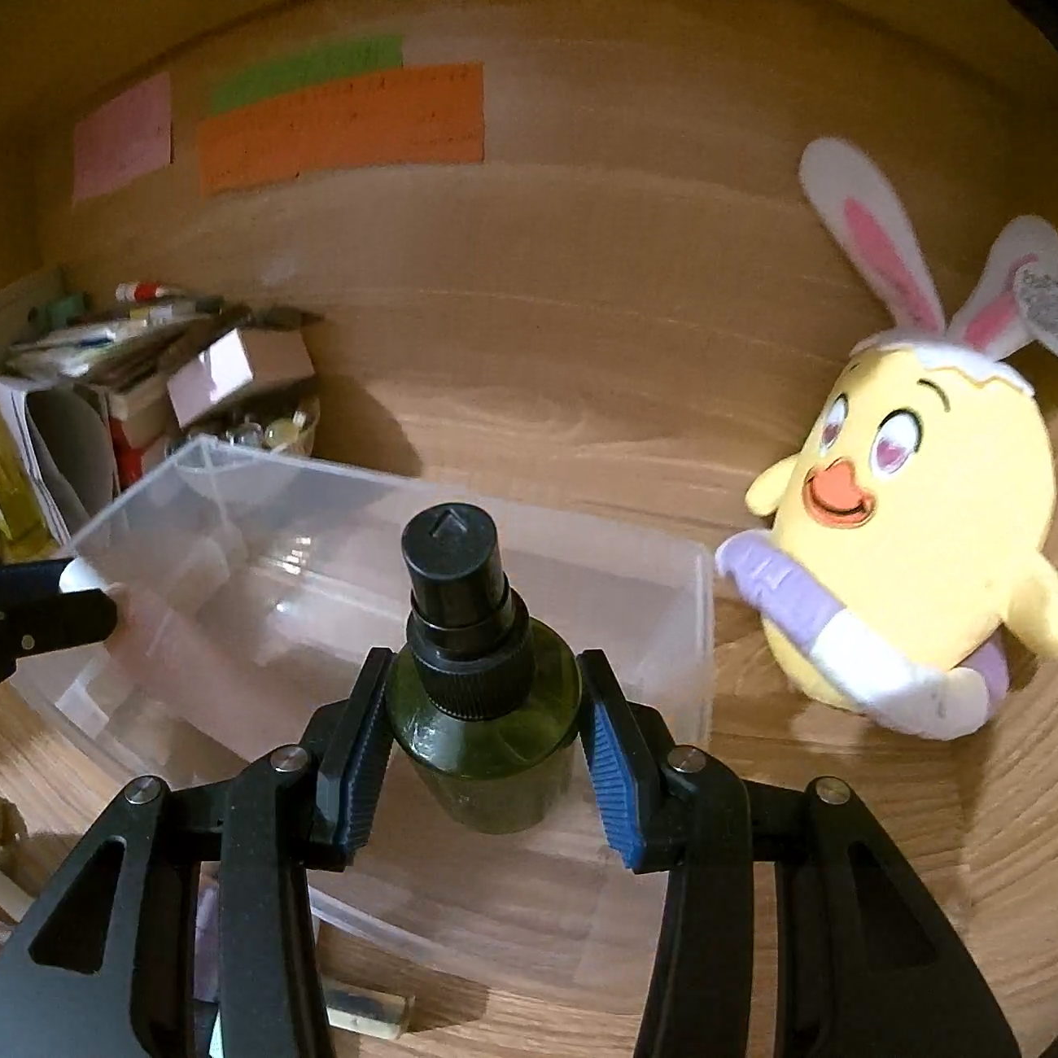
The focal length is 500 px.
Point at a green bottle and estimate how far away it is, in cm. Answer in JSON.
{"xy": [484, 684], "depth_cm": 8.4}
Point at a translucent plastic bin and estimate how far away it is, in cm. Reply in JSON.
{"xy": [277, 556], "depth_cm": 27.1}
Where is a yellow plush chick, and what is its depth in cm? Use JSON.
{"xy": [914, 501], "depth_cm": 13.2}
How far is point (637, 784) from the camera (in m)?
0.07
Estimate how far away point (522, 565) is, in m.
0.22
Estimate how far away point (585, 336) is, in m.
0.27
